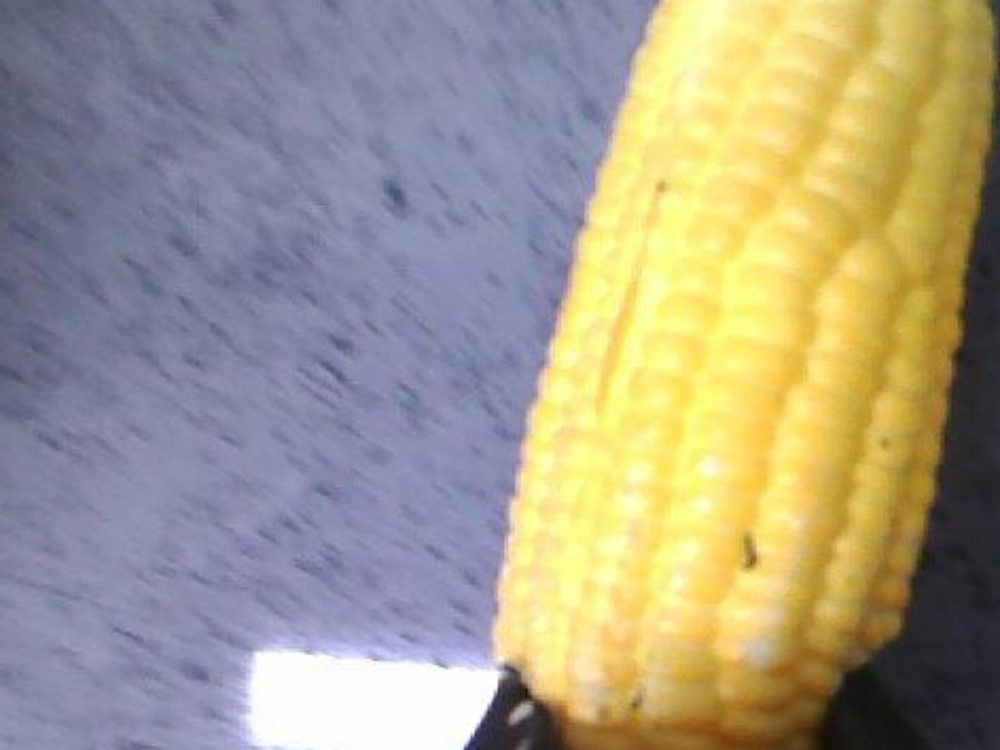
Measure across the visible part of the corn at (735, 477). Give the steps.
Physical size ≈ 4.3 cm
Edge pixels: (528, 442), (927, 511)
Apparent size = √((927 − 528)² + (511 − 442)²) = 405 px
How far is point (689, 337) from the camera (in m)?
0.097
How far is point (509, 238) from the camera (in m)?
0.168
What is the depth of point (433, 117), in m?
0.172
